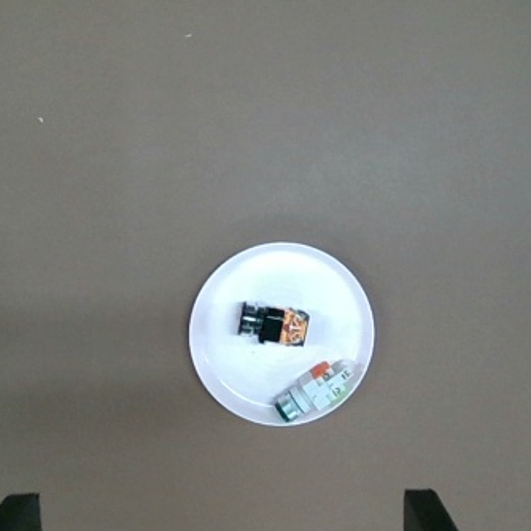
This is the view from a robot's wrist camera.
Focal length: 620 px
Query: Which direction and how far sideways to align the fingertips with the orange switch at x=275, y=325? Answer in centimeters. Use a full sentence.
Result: The lateral move that lines the hand up with the orange switch at x=275, y=325 is 2.8 centimeters to the right.
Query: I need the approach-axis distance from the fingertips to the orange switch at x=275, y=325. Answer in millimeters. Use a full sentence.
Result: The fingertips would draw even with the orange switch at x=275, y=325 after a forward move of 435 millimeters.
